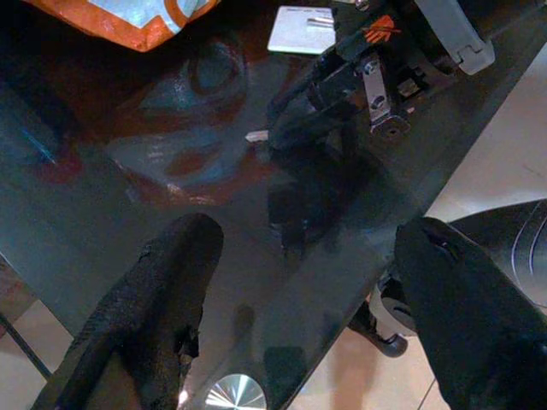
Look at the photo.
Which of these is closer to the viewer: point (x=28, y=70) or point (x=422, y=392)?
point (x=28, y=70)

Where along the depth axis is point (x=89, y=191), counting from the camera?
8.5 inches

camera to point (x=228, y=143) distance pls
9.0 inches

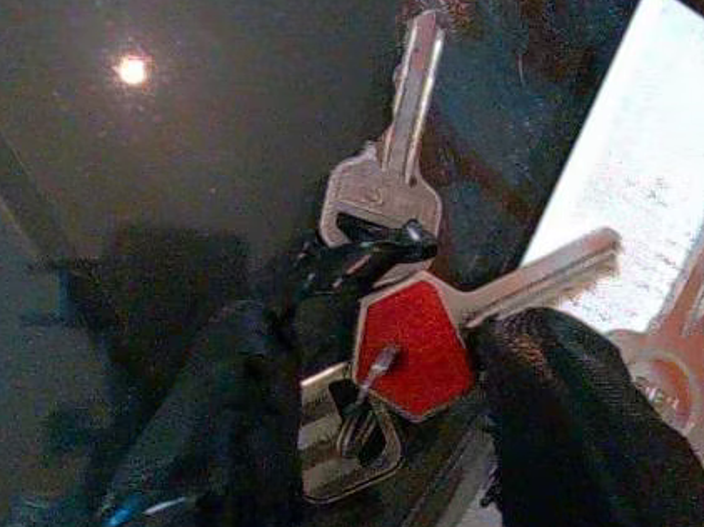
Where along the depth axis is point (x=201, y=397), counting from the camera?
2.8 inches

camera to point (x=184, y=170) distance pls
4.4 inches

